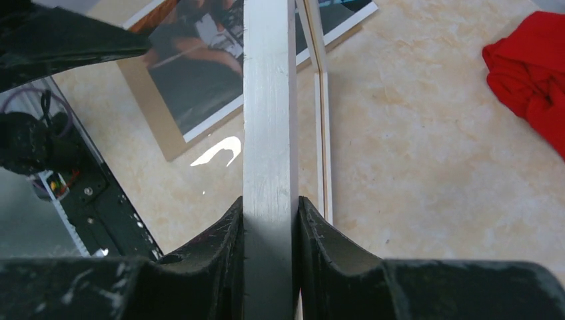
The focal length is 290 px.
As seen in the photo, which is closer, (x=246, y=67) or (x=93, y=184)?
(x=246, y=67)

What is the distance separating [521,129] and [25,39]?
21.44 inches

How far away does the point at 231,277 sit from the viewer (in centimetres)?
8.2

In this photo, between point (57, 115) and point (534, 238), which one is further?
point (57, 115)

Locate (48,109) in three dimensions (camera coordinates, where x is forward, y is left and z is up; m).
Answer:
(0.561, 0.461, 0.103)

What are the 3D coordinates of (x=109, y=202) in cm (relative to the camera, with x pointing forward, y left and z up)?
(52.5, 31.8, -7.4)

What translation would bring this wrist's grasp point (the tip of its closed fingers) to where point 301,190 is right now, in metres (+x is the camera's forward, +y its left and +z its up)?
(0.309, -0.034, -0.024)

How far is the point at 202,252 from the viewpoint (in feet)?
0.26

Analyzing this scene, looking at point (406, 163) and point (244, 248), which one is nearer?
point (244, 248)

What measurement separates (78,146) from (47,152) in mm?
76

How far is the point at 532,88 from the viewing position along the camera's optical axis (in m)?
0.38

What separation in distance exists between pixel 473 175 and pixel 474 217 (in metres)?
0.06

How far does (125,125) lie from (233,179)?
0.24 meters

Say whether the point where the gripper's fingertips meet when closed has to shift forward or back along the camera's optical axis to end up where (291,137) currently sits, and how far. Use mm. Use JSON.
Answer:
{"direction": "back", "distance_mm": 31}

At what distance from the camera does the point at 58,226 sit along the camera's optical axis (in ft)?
1.76

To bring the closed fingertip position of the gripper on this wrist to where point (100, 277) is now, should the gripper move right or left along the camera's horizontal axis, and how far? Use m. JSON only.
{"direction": "left", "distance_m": 0.016}

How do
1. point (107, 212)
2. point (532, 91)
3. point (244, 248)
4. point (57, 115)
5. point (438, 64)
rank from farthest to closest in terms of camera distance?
1. point (57, 115)
2. point (107, 212)
3. point (438, 64)
4. point (532, 91)
5. point (244, 248)

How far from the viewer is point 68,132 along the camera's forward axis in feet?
1.83

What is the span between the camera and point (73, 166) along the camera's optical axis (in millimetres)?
536

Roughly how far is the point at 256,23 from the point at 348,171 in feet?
1.16

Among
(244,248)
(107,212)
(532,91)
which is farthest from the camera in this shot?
(107,212)

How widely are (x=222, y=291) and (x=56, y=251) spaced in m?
0.63

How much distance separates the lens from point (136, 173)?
1.724 feet

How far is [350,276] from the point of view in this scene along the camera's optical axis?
0.04 meters

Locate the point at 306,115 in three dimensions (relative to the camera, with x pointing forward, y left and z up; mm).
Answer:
(475, -40, 76)

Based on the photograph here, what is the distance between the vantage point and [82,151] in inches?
21.55

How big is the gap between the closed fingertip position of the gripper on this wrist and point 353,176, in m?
0.32
